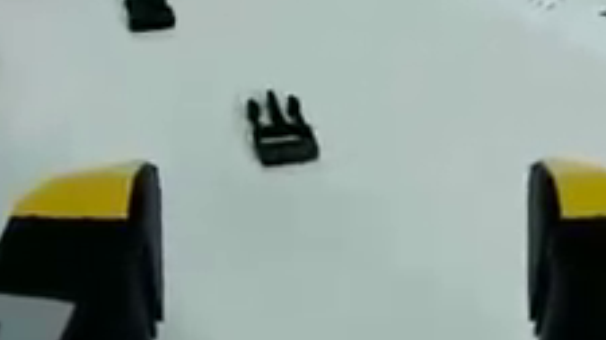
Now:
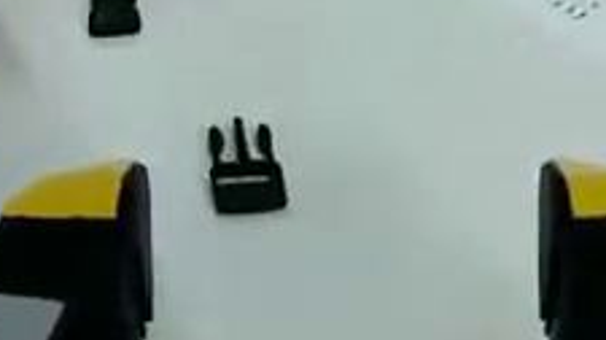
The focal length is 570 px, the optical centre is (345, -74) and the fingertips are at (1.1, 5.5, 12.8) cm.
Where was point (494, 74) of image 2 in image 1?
[480, 58]
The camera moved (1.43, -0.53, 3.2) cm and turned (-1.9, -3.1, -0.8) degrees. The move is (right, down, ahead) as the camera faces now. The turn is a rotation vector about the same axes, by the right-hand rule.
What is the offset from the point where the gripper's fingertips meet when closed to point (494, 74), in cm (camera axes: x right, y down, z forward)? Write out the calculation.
In image 1: (480, 58)
Lens distortion: small
Corrected for the turn = (480, 58) rotated by (1.9, 3.1, 0.8) degrees = (510, 42)
Parallax in y = 42 − 74 = -32 px
Pixels from centre = 42 − (-74) = 116 px
Depth = (focal length × move down − pixels from centre × move ahead) ÷ parallax = (570 × (-0.53) − 116 × 3.2) ÷ (-32) = (-302.1 − 371.2) ÷ (-32) = -673.3 ÷ (-32) = 21.0 cm
Right of the camera ≈ 5.8 cm
Down from the camera ≈ 5.7 cm
Offset = (right, down, depth) − fingertips = (5.8, 5.7, 21.0) − (1.1, 5.5, 12.8) = (4.7, 0.2, 8.2) cm
Between the fingers? no
